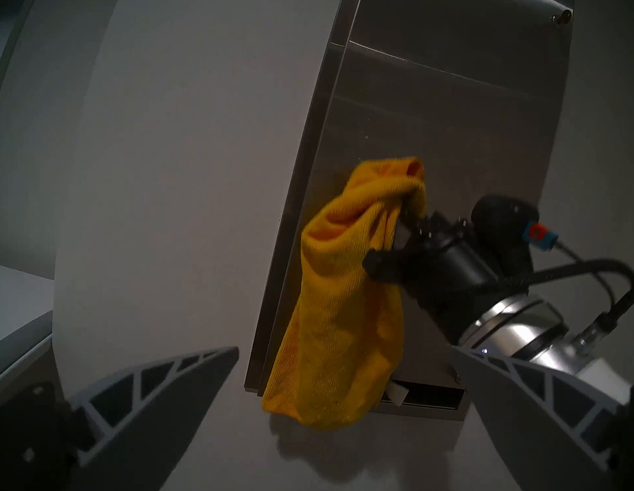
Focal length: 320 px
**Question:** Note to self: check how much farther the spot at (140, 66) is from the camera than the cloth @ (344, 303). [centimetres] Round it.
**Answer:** 10cm

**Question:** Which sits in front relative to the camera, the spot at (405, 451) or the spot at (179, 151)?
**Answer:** the spot at (179, 151)

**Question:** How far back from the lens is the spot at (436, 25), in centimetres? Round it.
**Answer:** 35cm

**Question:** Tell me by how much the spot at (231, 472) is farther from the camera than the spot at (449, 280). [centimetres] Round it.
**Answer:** 22cm

